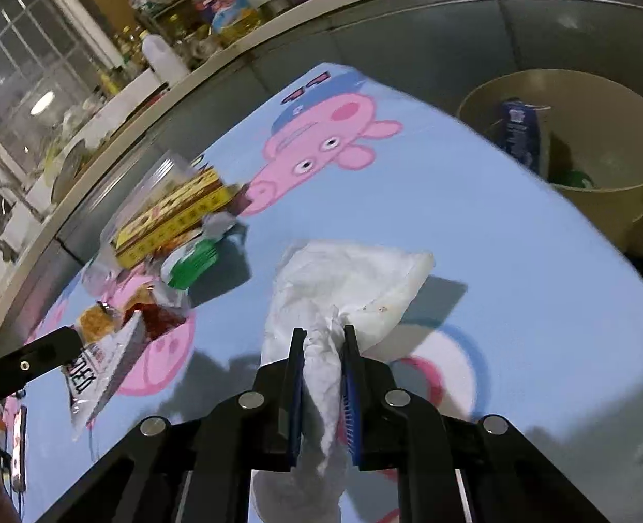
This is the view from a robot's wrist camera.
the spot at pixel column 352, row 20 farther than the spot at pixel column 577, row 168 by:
211 mm
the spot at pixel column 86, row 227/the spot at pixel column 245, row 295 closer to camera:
the spot at pixel column 245, row 295
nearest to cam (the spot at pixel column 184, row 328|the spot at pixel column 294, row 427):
the spot at pixel column 294, row 427
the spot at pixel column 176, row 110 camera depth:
749 mm
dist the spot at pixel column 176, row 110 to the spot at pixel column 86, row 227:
410 mm
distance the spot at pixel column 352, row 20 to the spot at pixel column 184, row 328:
597 mm
